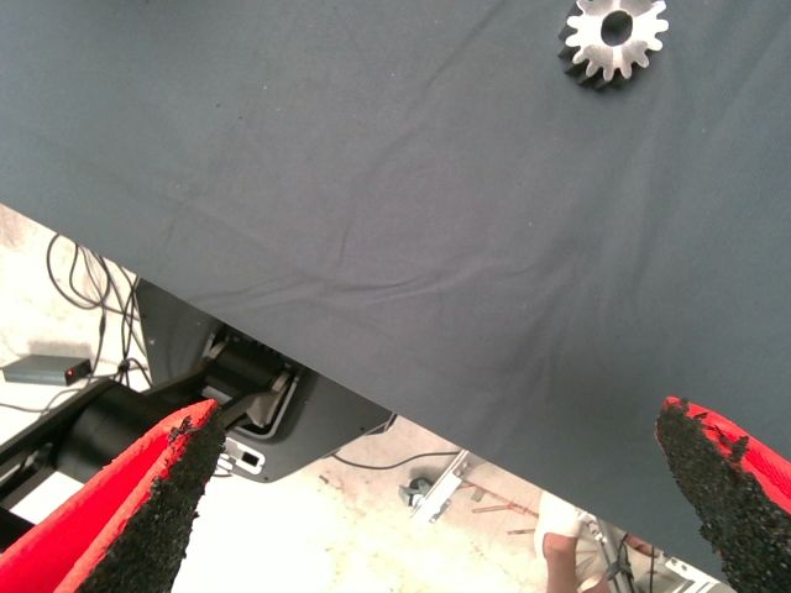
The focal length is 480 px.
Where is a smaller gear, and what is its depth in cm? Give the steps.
Pixel: (608, 36)
Endpoints: (564, 43), (661, 43)
Apparent size = 661 - 564 = 97 px
Real size: about 5.0 cm
Depth = focal length * real size / apparent size = 480 * 5.0 / 97 = 24.7 cm
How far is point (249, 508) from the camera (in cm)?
140.0
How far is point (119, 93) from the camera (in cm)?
31.5
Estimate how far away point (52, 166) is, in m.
0.33
